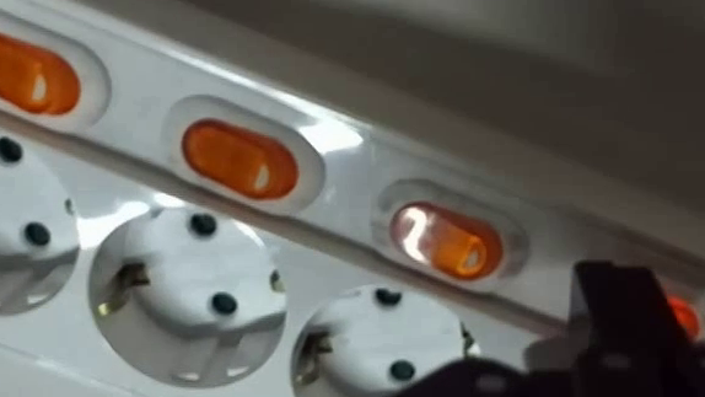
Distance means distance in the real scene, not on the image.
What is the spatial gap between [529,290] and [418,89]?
0.173 ft

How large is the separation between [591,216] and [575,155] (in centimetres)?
3.4

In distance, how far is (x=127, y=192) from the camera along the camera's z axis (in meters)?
0.176

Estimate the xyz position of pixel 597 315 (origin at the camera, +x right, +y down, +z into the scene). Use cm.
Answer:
(4.0, 1.9, 14.2)

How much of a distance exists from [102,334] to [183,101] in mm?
52

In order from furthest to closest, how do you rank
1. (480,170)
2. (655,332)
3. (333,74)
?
1. (333,74)
2. (480,170)
3. (655,332)

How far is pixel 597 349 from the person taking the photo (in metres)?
0.128

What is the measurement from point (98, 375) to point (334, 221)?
6.0cm

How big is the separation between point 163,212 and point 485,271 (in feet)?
0.222

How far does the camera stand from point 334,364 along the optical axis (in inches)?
7.85

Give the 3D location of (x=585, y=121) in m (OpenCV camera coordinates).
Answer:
(0.052, -0.017, 0.197)

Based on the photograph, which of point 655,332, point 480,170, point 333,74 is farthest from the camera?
point 333,74

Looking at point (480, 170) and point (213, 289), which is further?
point (213, 289)

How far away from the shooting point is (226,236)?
0.193 metres

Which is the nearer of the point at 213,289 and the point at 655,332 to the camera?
the point at 655,332

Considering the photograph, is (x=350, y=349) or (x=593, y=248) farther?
(x=350, y=349)

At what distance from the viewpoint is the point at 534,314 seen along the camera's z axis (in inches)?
6.97

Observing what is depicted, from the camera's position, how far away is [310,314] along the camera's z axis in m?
0.180

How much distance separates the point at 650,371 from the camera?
0.121m

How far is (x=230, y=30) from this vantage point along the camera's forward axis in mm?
190

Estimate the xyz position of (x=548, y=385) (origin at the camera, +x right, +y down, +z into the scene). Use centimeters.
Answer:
(2.8, 2.7, 12.8)

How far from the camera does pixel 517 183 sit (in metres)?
0.167

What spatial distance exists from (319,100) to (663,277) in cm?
7.5
